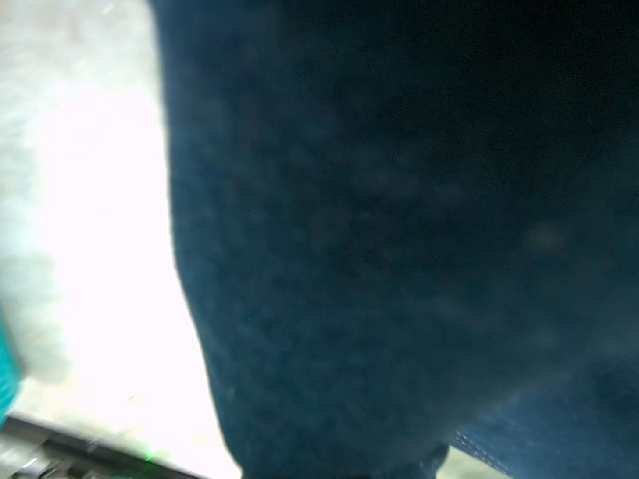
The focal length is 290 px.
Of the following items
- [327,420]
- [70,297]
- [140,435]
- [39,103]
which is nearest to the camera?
[327,420]

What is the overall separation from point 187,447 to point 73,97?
10.53 inches

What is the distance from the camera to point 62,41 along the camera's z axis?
9.2 cm

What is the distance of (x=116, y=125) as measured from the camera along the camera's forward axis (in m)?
0.105

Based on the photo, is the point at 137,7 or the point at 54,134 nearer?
the point at 137,7

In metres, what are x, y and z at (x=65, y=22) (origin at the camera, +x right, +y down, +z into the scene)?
(-0.082, -0.066, 0.089)

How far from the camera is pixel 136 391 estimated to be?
21.7 cm

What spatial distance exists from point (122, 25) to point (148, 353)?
0.174 metres

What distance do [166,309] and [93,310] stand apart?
54 millimetres

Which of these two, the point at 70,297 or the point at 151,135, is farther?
the point at 70,297

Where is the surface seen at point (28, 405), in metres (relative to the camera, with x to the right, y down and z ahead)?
(-0.271, 0.144, 0.259)

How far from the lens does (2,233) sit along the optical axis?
142 millimetres

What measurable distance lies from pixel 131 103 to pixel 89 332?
0.158 m

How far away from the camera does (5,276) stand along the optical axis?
159mm

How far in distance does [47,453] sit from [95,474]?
0.183 feet

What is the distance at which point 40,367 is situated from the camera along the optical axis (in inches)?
8.45

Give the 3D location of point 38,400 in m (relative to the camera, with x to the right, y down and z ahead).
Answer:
(-0.252, 0.135, 0.250)

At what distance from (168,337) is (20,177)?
0.345 ft

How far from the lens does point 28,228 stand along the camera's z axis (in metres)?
0.139

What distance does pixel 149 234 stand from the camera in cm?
13.2

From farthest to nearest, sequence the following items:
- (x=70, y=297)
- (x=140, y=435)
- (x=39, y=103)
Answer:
(x=140, y=435) > (x=70, y=297) > (x=39, y=103)

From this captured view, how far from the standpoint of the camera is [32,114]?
107mm

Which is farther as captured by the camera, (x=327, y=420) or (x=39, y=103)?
(x=39, y=103)
